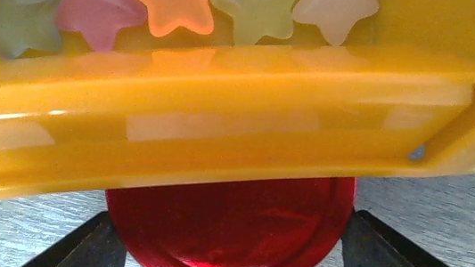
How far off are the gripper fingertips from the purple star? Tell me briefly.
Close to 67 mm.
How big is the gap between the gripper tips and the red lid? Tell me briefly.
Around 5 mm to the red lid.
